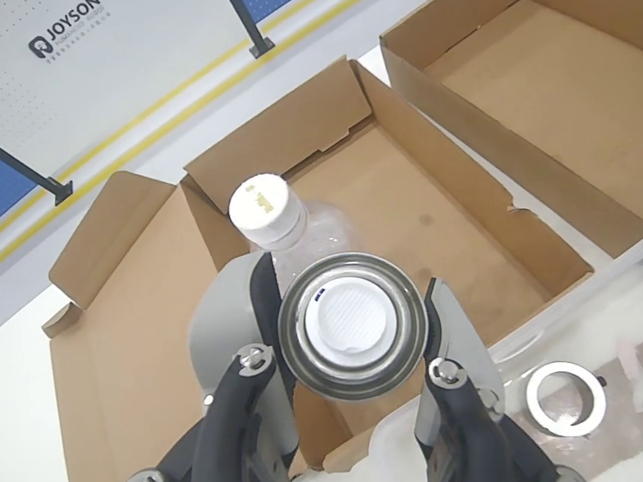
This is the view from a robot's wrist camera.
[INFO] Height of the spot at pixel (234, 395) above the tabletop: 21.8 cm
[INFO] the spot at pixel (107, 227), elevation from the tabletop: 6.5 cm
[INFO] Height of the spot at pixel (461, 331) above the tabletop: 18.3 cm
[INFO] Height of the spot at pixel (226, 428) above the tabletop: 22.3 cm
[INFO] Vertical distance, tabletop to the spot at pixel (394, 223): 0.0 cm
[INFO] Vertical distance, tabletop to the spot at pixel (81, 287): 3.2 cm
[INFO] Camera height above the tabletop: 29.6 cm
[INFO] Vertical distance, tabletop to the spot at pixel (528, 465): 20.2 cm
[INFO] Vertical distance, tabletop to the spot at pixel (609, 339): 0.0 cm
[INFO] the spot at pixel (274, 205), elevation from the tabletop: 17.9 cm
